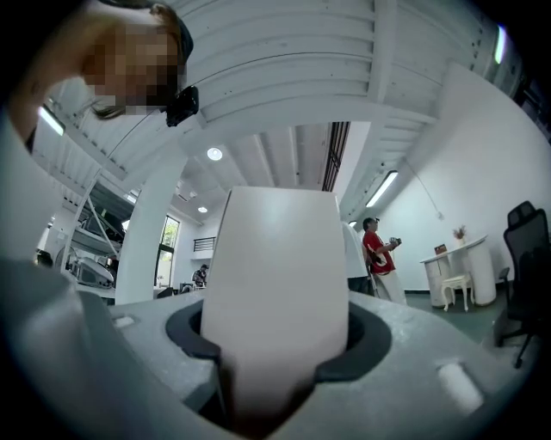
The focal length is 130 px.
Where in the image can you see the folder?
[275, 275]

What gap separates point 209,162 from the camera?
542.2 centimetres

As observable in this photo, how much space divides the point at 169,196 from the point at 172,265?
7.14 meters

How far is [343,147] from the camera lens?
227.3cm

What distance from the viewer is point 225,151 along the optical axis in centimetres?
509.9

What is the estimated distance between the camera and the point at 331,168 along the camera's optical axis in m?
3.31

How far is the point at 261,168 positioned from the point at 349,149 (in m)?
5.41

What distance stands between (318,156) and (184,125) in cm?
618.8

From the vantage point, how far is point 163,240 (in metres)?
5.78

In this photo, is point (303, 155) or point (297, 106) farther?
point (303, 155)

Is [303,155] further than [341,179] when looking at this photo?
Yes

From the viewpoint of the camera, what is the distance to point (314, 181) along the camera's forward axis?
781.5 cm

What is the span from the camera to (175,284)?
5493 millimetres

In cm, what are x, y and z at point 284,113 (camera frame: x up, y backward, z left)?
(113.5, -113.5, -7.7)

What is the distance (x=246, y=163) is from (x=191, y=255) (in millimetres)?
6346

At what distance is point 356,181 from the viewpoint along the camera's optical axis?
2149mm

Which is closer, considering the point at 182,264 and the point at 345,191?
the point at 345,191

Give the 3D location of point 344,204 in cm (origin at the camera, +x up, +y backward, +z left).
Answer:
(40.0, -290.6, -162.3)
